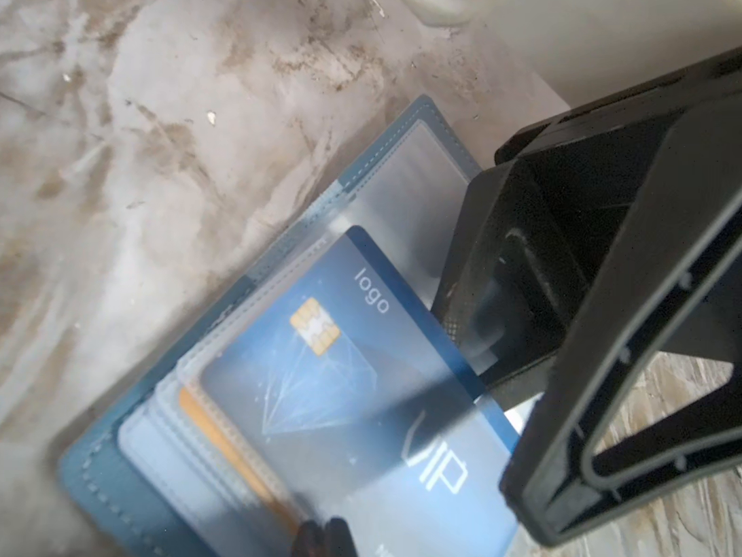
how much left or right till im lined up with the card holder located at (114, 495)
left by 37 mm
